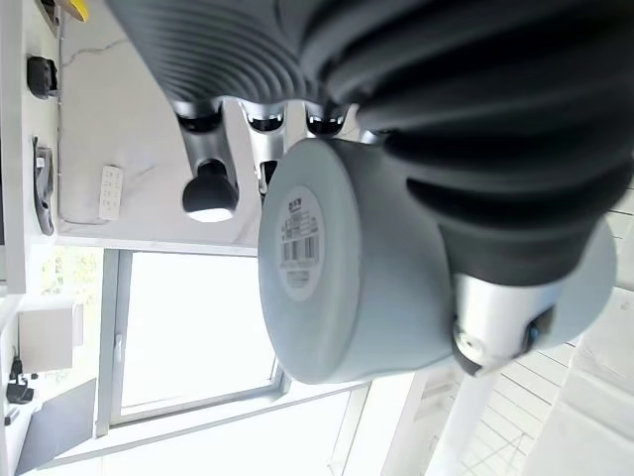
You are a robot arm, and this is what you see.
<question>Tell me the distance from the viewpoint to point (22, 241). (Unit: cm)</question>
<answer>73.1 centimetres</answer>
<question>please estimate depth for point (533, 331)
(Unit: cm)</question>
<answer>8.0 centimetres</answer>
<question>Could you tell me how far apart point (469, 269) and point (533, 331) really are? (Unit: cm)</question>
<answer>2.6 centimetres</answer>
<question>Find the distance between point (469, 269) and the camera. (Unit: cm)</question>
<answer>7.4 centimetres</answer>
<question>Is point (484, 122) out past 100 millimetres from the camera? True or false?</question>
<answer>False</answer>
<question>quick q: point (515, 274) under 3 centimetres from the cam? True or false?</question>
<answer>False</answer>
